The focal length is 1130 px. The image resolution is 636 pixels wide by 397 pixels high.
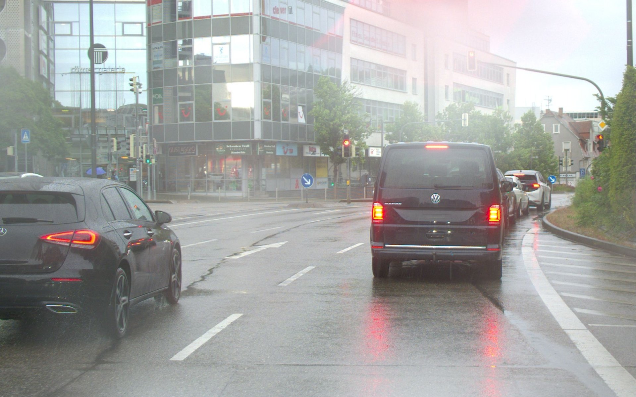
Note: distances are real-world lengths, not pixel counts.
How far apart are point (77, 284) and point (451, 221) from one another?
24.0 feet

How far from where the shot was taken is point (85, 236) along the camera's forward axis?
9.44 metres

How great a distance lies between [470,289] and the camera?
1521cm

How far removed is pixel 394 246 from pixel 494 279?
1412mm

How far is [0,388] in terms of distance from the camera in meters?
9.11

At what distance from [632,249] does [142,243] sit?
13662 mm

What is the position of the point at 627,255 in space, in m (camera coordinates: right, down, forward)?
(5.83, 1.14, 21.25)

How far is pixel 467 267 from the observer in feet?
50.4

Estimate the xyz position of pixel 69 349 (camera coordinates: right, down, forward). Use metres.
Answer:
(-2.02, 1.26, 9.27)

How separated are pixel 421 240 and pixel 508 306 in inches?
57.4

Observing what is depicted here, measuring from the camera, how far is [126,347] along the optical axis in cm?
961

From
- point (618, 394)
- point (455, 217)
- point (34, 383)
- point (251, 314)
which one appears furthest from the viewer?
point (455, 217)

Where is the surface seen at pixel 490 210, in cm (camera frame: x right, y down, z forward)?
(236, 21, 1535)

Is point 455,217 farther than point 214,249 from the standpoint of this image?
No

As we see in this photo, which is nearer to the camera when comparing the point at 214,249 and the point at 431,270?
the point at 431,270

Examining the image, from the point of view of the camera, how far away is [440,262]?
1545 cm

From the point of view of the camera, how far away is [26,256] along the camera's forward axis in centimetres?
913

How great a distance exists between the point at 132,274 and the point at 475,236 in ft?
23.3

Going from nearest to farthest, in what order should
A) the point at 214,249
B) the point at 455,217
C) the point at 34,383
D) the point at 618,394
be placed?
the point at 618,394
the point at 34,383
the point at 455,217
the point at 214,249

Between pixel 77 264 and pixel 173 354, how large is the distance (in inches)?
42.0

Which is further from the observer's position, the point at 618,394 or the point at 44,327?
the point at 44,327

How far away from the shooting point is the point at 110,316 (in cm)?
944

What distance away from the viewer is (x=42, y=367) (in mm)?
9039
